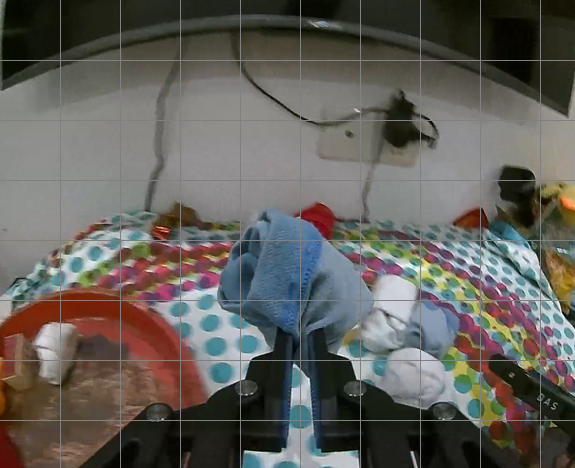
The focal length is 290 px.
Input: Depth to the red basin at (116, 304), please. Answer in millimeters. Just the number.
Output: 282
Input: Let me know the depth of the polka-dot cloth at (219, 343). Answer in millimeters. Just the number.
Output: 287
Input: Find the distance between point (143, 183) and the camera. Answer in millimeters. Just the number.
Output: 450
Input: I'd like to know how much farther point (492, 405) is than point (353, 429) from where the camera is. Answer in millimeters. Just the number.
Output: 150
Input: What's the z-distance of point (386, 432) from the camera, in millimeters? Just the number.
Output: 54
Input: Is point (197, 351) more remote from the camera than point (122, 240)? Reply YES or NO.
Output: NO
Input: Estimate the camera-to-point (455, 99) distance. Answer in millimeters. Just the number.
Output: 393
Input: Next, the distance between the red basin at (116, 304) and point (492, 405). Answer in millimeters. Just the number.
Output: 437
